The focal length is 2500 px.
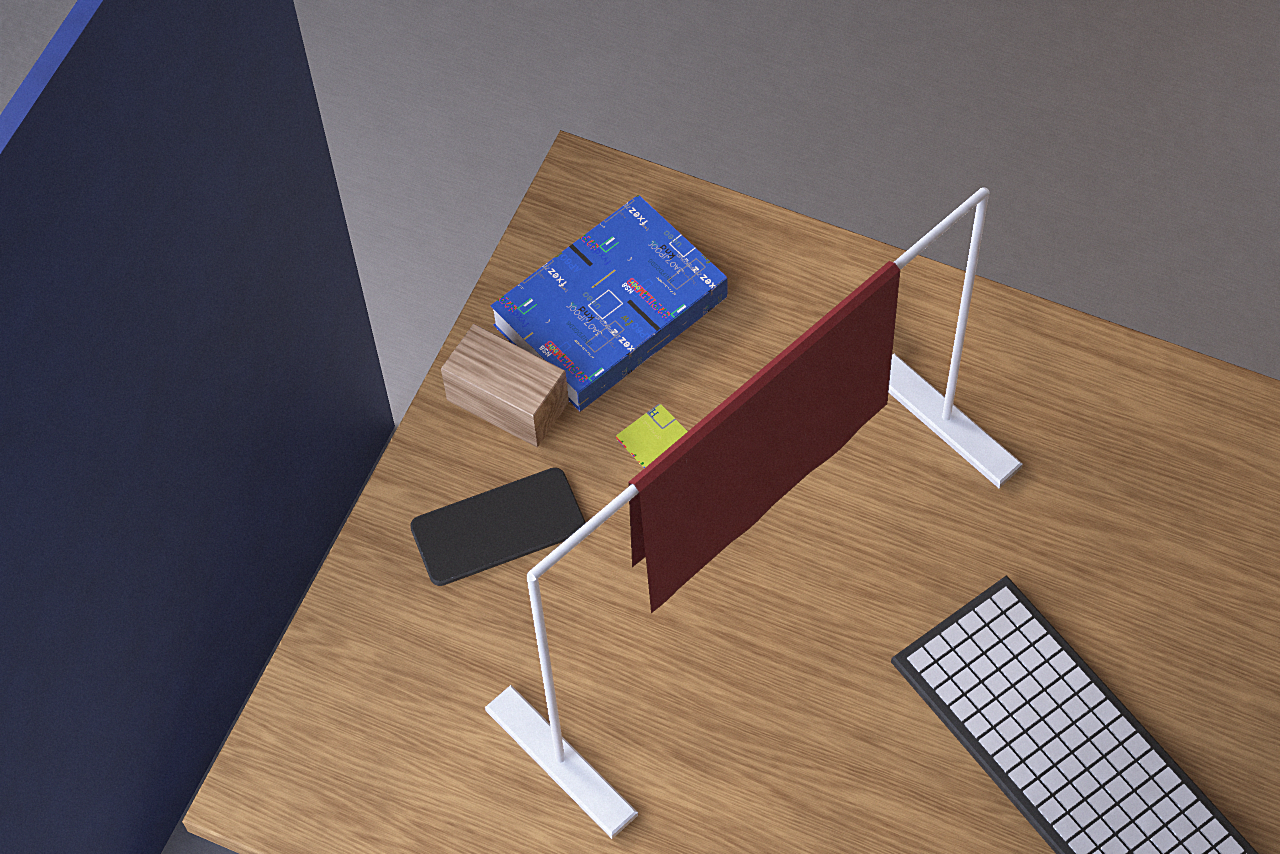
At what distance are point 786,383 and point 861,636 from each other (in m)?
0.368

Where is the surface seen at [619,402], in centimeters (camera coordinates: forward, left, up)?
(229.8, 1.9, 2.3)

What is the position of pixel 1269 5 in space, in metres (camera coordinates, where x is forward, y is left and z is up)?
(3.534, -0.891, 0.596)

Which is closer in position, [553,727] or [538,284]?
[553,727]

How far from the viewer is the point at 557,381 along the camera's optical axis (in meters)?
2.241

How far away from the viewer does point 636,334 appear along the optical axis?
2290 mm

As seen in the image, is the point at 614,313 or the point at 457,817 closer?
the point at 457,817

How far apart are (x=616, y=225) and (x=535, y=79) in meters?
1.204

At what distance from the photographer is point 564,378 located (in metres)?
2.254

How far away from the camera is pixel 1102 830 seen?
6.799ft

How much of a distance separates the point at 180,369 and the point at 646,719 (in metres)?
0.680

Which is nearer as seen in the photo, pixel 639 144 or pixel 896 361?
pixel 896 361

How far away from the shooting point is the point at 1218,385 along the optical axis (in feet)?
7.510

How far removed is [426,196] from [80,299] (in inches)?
47.02

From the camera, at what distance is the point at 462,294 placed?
3.342 metres

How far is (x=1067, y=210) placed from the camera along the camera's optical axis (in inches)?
133.05

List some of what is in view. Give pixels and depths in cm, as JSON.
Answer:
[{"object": "phone", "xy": [497, 526], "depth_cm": 223.1}, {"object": "block", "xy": [505, 385], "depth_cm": 224.0}]

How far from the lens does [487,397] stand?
88.42 inches
